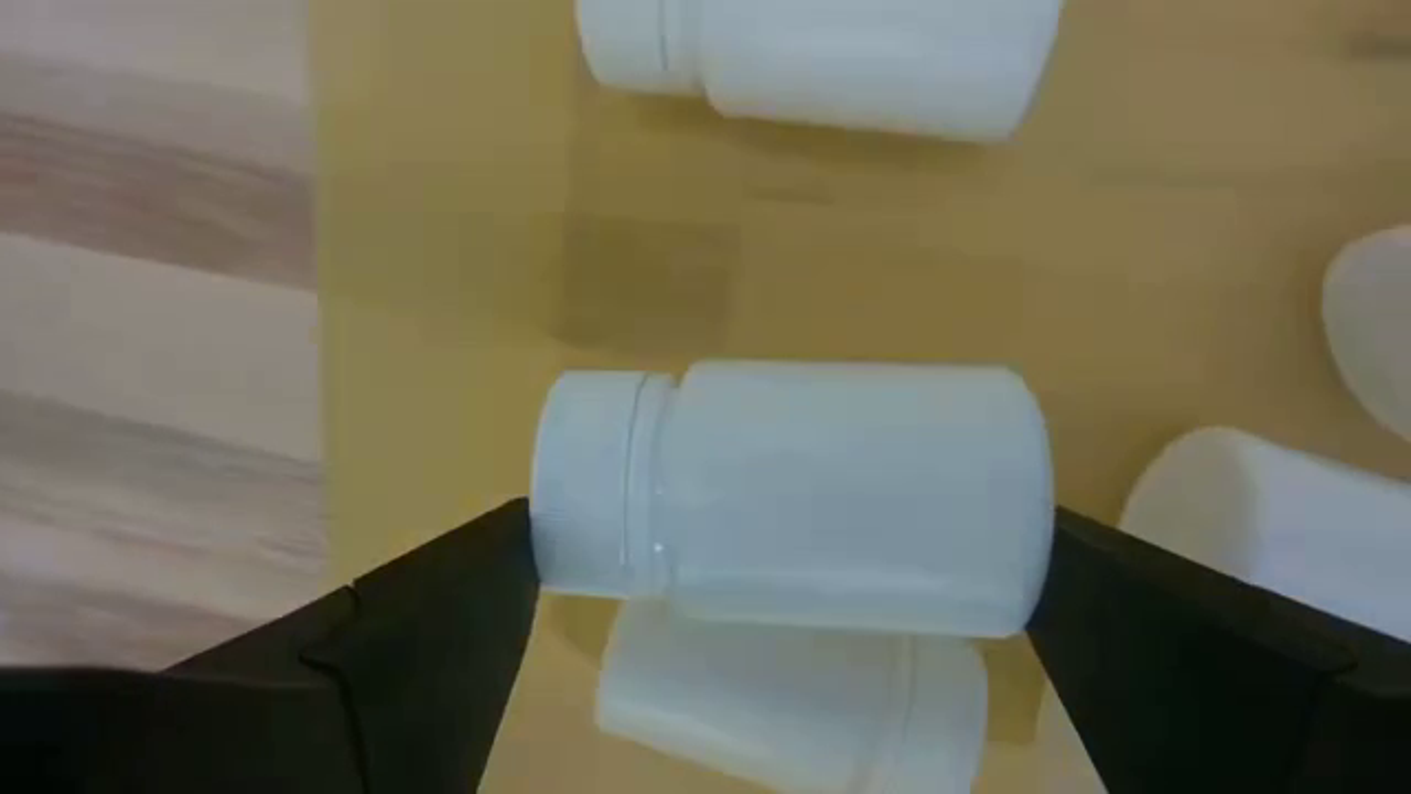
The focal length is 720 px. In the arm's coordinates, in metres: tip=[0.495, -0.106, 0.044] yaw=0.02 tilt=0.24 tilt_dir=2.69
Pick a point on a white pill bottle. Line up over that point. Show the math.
White pill bottle: at (790, 495)
Going straight down, the gripper lands at: (777, 522)
Error right in the image ≈ 0.003 m
Error up in the image ≈ 0.011 m
Image right, in the arm's axes = (cos(yaw), sin(yaw)) = (cos(0.02), sin(0.02)) = (1.000, 0.020)
Image up, in the arm's axes = (-sin(yaw), cos(yaw)) = (-0.020, 1.000)
Move = error right · image right + error up · image up = 0.003 · (1.000, 0.020) + 0.011 · (-0.020, 1.000) = (0.003, 0.011) m
Target = tip + move = (0.495, -0.106) + (0.003, 0.011) = (0.498, -0.095) m
Distance to move = √(0.003² + 0.011²) = 0.011 m
Lined up before the move (within 0.02 m)? 0.011 < 0.02, so yes
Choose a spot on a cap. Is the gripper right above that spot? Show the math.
Cap: at (640, 69)
Going straight down, the gripper lands at: (777, 522)
Error right in the image ≈ -0.026 m
Error up in the image ≈ 0.068 m
Image right, in the arm's axes = (cos(yaw), sin(yaw)) = (cos(0.02), sin(0.02)) = (1.000, 0.020)
Image up, in the arm's axes = (-sin(yaw), cos(yaw)) = (-0.020, 1.000)
Move = error right · image right + error up · image up = -0.026 · (1.000, 0.020) + 0.068 · (-0.020, 1.000) = (-0.027, 0.067) m
Target = tip + move = (0.495, -0.106) + (-0.027, 0.067) = (0.468, -0.039) m
Distance to move = √((-0.027)² + 0.067²) = 0.072 m
Lined up (within 0.02 m)? 0.072 ≥ 0.02, so no
